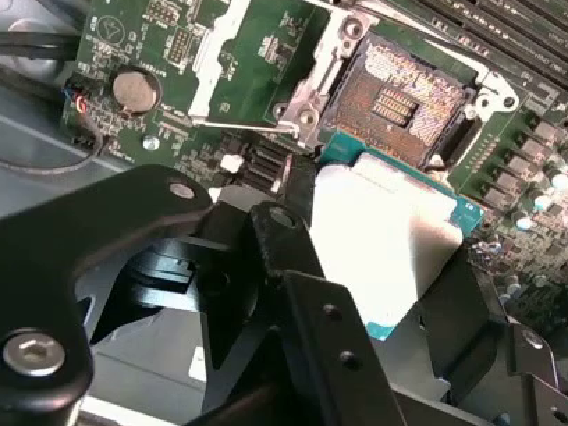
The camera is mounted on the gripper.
### For this image, determine the depth of the point at (276, 212).
118 mm.

### For this image, determine the depth of the point at (187, 286).
109 mm.

### For this image, determine the depth of the point at (13, 320).
66 mm.

### For this image, determine the depth of the point at (529, 132).
265 mm.

### For this image, determine the depth of the point at (290, 123).
271 mm.

